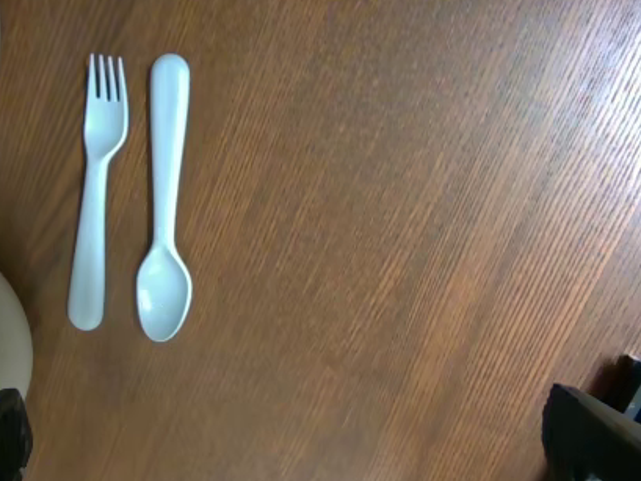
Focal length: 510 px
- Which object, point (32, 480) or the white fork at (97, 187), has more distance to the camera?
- Point (32, 480).
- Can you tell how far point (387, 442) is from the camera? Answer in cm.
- 30.9 cm.
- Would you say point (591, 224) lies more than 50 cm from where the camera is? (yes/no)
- No.
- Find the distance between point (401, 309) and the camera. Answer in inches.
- 11.6 in.
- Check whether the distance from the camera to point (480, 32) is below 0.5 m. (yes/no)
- Yes.
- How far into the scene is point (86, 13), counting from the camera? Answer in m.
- 0.272 m.
